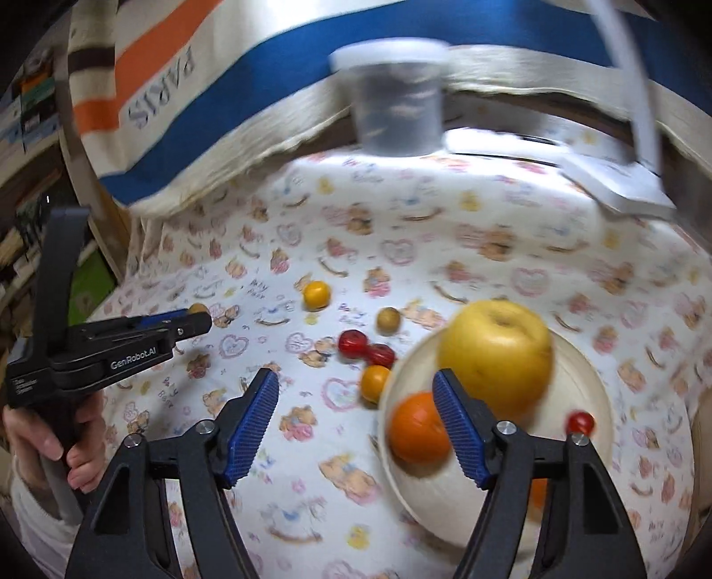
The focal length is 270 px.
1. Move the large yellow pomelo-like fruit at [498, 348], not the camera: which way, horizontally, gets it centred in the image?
Left.
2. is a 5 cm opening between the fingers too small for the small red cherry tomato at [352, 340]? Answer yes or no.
No.
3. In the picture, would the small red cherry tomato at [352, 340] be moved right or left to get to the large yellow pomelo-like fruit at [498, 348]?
Right.
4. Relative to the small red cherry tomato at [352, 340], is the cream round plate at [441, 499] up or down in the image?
Down.
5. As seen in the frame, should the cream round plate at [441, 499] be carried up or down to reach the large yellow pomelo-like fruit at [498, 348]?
Up.
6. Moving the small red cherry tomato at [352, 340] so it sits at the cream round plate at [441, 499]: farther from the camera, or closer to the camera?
Closer.
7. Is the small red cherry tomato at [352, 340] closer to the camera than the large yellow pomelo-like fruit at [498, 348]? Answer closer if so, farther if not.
Farther.
